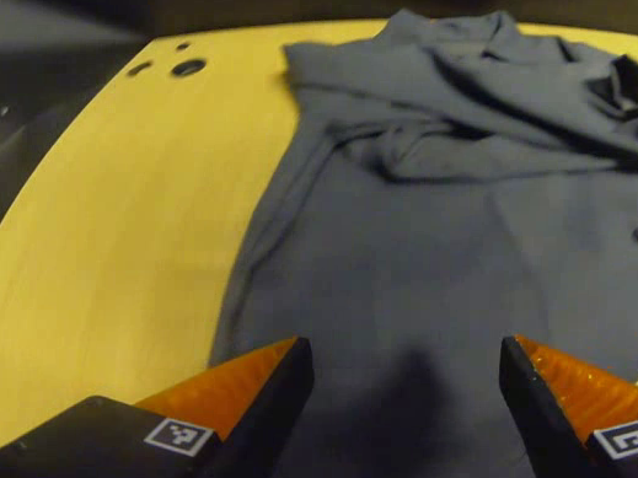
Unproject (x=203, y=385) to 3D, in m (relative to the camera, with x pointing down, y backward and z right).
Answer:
(0.053, -0.114, -0.038)

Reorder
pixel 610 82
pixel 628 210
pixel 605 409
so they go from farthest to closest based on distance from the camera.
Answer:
pixel 610 82
pixel 628 210
pixel 605 409

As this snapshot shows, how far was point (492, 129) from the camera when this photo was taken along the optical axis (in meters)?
0.296

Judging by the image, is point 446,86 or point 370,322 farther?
point 446,86

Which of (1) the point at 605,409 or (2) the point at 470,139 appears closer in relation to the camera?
(1) the point at 605,409

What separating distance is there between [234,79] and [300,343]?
0.417 metres

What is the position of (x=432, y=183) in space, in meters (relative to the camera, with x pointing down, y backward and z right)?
(-0.048, -0.292, 0.087)

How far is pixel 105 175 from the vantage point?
1.234 feet

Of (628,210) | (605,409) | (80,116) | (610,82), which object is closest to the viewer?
(605,409)

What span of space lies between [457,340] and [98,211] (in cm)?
33.4

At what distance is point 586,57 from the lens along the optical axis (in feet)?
1.181

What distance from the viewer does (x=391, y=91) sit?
32.7cm

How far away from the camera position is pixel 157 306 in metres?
0.272

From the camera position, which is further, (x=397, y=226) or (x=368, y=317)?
(x=397, y=226)

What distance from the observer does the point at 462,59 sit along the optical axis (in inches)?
12.33

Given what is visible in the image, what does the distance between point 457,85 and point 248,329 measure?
29.0 centimetres

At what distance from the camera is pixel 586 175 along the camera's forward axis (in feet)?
0.868

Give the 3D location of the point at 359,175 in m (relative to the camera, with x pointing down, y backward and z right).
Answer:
(-0.058, -0.311, 0.032)

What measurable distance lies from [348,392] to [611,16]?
26.97 inches

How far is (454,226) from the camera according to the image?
0.265 m

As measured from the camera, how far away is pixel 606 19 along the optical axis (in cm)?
40.5

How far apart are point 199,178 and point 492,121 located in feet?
0.878

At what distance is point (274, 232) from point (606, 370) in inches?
9.68
